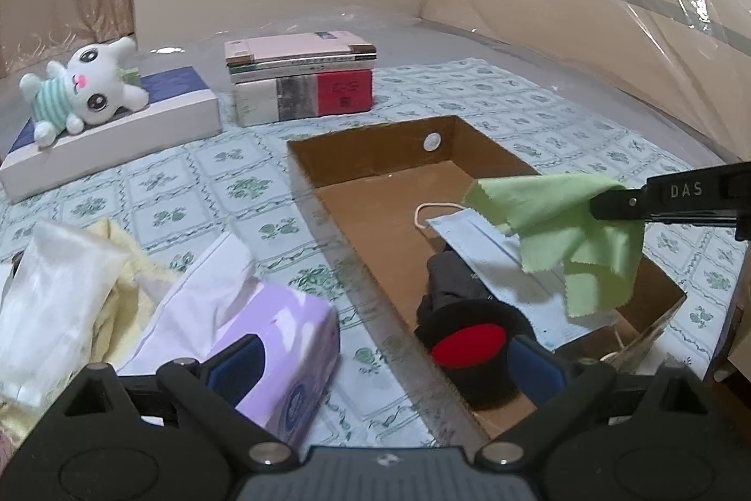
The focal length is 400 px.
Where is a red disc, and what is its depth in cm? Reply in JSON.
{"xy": [466, 336], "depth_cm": 25.6}
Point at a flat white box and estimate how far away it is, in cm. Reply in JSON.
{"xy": [110, 139], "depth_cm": 43.8}
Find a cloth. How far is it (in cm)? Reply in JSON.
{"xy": [568, 230], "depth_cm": 24.5}
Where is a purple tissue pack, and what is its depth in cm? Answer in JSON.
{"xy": [285, 347], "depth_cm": 20.3}
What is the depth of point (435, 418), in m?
0.221
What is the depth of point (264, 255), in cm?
35.3
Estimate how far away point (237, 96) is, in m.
0.545
